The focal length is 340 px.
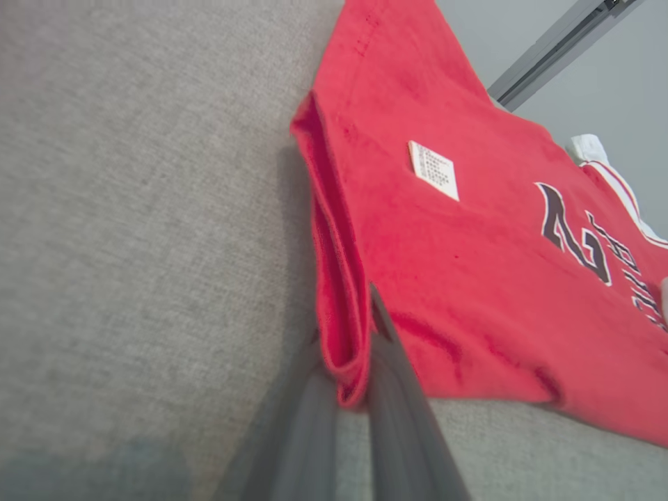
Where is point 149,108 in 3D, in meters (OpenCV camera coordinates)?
(-0.053, -0.041, 0.102)

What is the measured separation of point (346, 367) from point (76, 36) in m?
0.121

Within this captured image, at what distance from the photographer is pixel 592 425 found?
0.140 meters

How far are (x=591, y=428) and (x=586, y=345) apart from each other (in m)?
0.035

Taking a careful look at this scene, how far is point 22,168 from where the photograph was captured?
80 mm

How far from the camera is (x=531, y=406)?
0.413ft

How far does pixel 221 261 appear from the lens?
0.092 metres

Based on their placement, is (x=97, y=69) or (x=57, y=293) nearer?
(x=57, y=293)

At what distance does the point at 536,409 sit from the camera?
0.415 ft

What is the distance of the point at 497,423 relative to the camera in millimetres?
114

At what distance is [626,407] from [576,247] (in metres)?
0.086

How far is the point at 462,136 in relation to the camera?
0.589 feet

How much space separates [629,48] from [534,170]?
509 mm

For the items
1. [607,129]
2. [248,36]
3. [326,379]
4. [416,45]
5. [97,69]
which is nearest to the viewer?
[326,379]

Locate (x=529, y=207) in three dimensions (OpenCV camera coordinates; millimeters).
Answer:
(106, -23, 181)

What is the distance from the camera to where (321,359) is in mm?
75

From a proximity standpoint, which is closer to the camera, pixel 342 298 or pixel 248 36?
pixel 342 298

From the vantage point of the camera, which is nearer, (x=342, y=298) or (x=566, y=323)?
(x=342, y=298)

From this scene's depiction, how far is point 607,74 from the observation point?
0.524 meters

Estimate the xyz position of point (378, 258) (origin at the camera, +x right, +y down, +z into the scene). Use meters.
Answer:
(0.014, 0.003, 0.110)

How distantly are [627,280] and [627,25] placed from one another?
1.650 ft

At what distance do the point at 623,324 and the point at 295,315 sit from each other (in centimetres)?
19.3

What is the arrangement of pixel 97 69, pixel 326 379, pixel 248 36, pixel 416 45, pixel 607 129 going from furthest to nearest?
pixel 607 129 > pixel 416 45 > pixel 248 36 > pixel 97 69 > pixel 326 379
